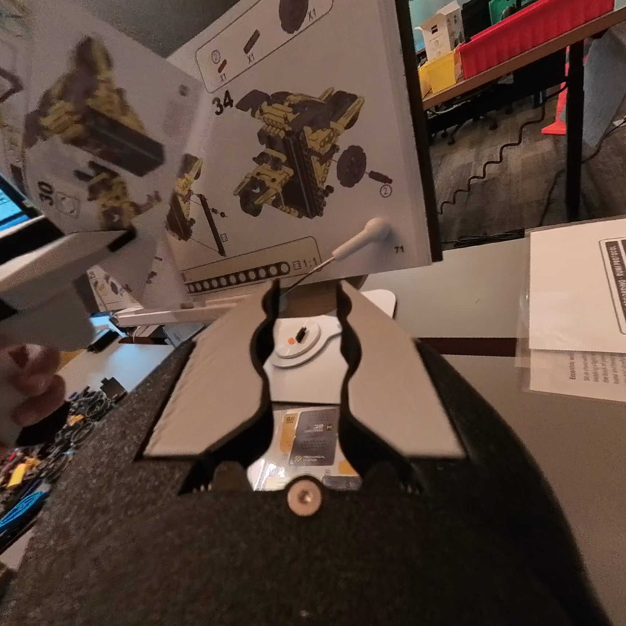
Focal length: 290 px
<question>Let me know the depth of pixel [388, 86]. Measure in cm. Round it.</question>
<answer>Roughly 12 cm.</answer>
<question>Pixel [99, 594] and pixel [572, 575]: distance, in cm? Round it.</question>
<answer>Just about 7 cm.</answer>
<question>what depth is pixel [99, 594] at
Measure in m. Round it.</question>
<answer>Depth: 0.04 m.</answer>
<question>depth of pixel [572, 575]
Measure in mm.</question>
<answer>Pixel [572, 575] sits about 47 mm away.</answer>
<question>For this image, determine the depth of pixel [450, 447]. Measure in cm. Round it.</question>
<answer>Somewhere near 6 cm.</answer>
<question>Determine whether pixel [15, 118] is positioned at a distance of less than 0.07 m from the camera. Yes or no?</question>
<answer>no</answer>
